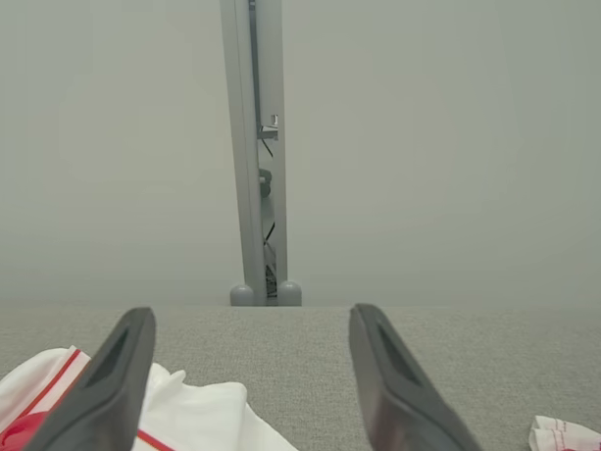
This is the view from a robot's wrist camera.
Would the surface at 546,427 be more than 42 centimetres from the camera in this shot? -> no
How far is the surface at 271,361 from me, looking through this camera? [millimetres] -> 380 millimetres, roughly.
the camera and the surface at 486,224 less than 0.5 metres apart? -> no
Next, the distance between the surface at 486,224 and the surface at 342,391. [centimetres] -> About 47.2 centimetres apart.
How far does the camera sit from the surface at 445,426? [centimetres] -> Maybe 7.6 centimetres.
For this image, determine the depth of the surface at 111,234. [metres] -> Looks like 0.726 metres.
